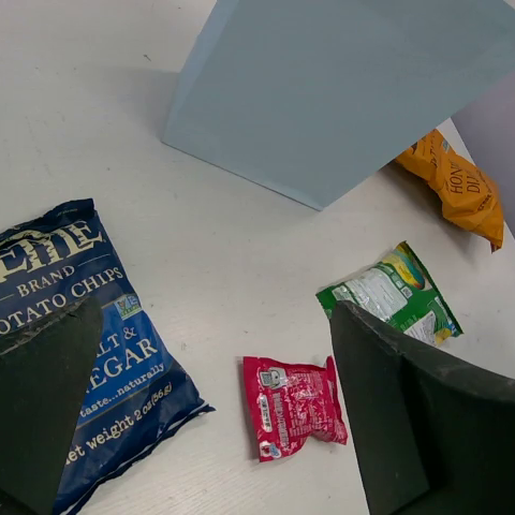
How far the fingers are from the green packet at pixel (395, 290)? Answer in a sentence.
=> Measured at the fingertips, my distance to the green packet at pixel (395, 290) is 0.382 m.
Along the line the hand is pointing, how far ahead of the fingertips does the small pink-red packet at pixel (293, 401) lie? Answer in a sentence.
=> The fingertips would draw even with the small pink-red packet at pixel (293, 401) after a forward move of 0.062 m.
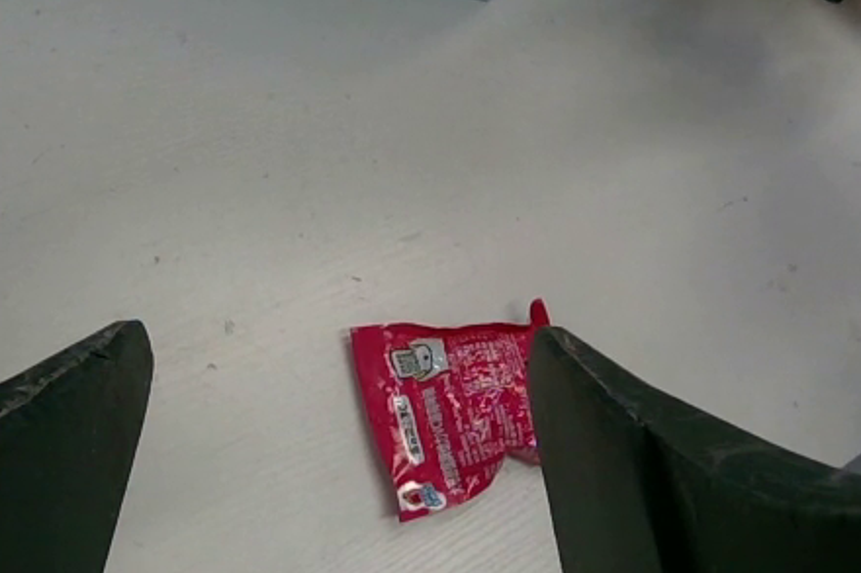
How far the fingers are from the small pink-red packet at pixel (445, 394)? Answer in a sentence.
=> Measured at the fingertips, my distance to the small pink-red packet at pixel (445, 394) is 0.216 m.
